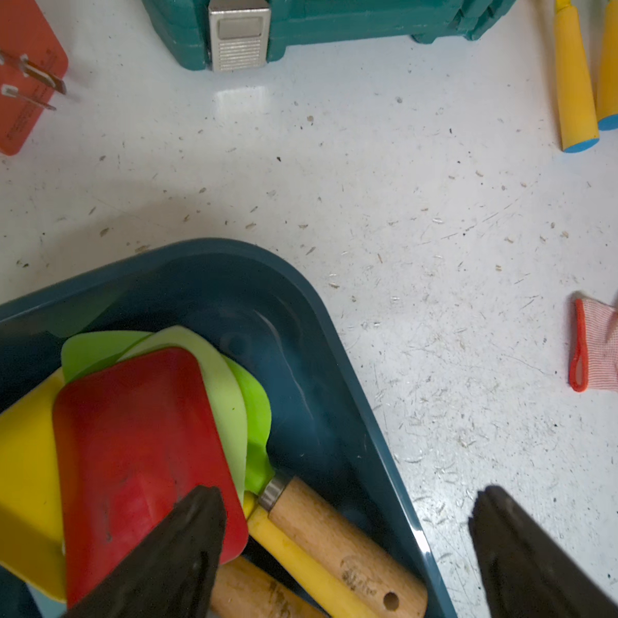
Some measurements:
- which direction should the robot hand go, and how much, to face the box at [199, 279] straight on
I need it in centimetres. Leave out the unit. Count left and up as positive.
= (+7.5, +2.1)
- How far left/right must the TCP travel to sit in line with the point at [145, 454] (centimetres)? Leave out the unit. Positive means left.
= +8.5
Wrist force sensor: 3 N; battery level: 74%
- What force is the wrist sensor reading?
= 3 N
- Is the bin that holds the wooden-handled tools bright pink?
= No, it's dark blue.
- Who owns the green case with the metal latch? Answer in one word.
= Unknown
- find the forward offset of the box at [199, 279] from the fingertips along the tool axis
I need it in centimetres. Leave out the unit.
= 9.9
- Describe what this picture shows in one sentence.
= A gripper is above a dark blue bin holding red, yellow and green plastic pieces and wooden-handled tools, on a pale, scuffed surface with a green case and other items around it.
